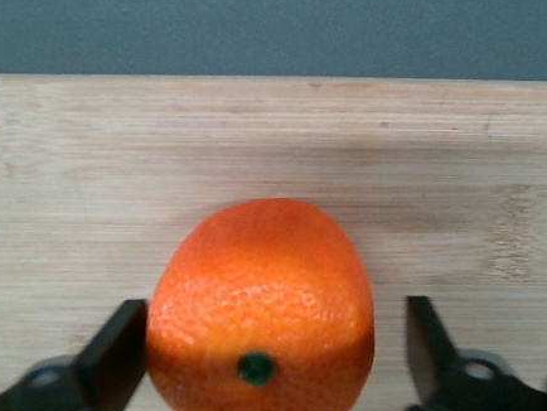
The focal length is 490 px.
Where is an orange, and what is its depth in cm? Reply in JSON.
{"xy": [261, 318], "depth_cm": 11.8}
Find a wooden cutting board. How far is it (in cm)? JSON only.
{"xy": [508, 168], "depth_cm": 17.2}
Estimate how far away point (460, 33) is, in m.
0.175
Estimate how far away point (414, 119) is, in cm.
17.0
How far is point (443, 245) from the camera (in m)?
0.178
